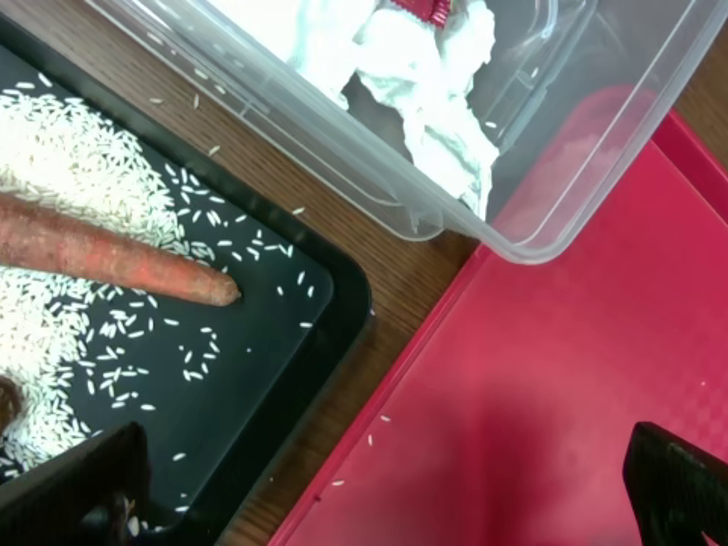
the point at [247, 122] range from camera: 244 millimetres
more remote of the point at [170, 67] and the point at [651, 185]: The point at [651, 185]
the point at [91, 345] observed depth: 237 millimetres
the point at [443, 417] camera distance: 288 millimetres
